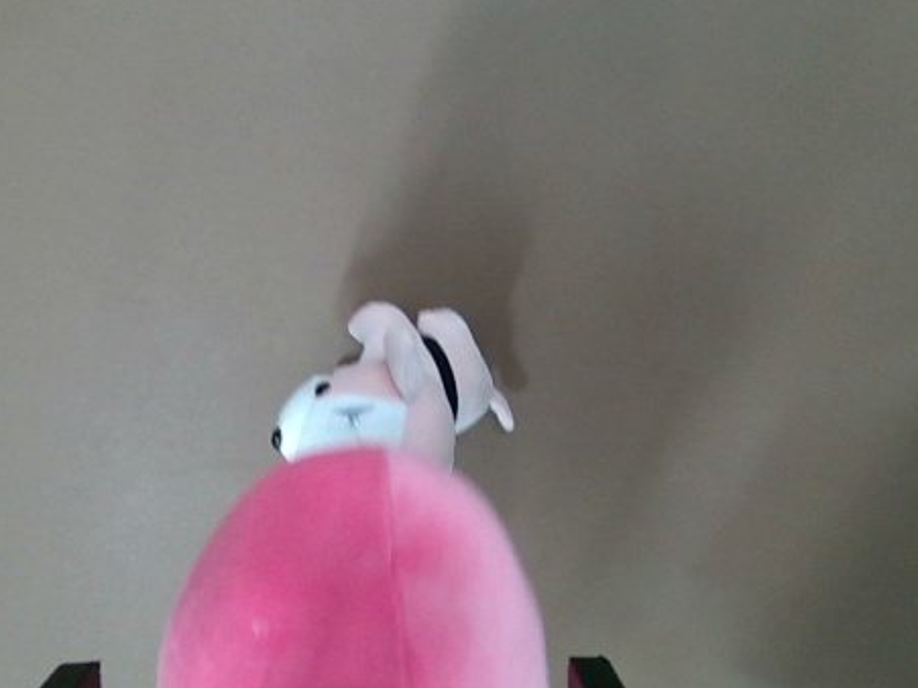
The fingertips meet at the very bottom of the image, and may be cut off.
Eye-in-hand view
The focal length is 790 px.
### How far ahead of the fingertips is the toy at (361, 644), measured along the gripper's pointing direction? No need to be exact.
About 53 millimetres

